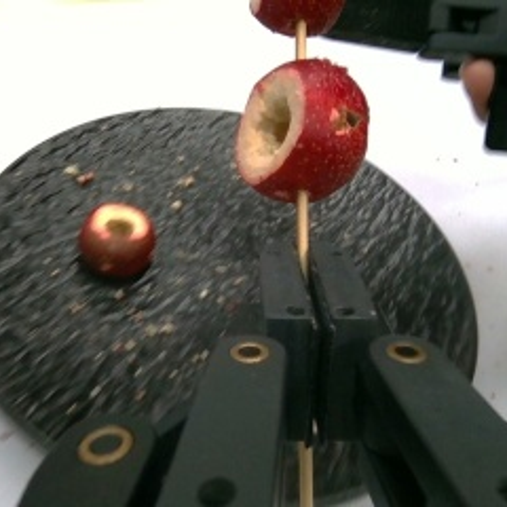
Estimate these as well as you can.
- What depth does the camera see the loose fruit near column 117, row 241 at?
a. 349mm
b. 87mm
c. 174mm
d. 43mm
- c.
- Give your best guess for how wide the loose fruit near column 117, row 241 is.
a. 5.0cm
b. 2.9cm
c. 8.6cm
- b.
